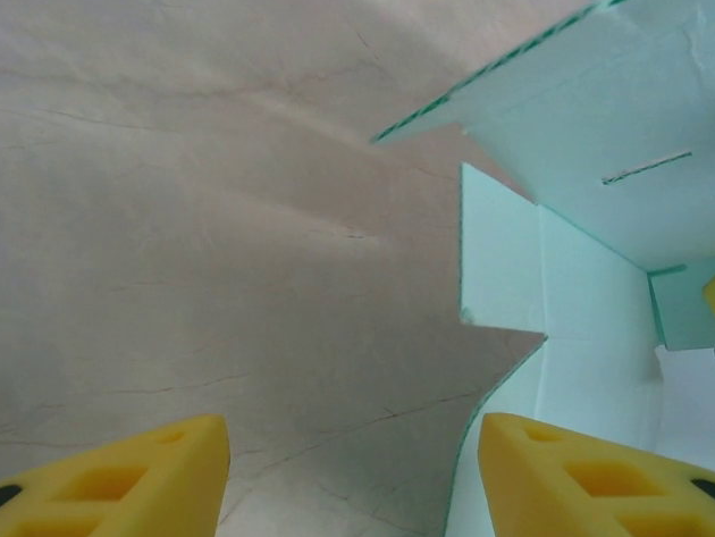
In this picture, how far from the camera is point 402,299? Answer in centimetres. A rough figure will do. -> Roughly 21 cm
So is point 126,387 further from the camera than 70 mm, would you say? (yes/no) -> Yes
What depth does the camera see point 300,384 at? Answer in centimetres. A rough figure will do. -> Roughly 17 cm
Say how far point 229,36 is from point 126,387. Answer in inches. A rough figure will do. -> Roughly 6 in
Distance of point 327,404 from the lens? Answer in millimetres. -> Roughly 174 mm
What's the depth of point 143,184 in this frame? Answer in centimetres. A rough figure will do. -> Roughly 15 cm
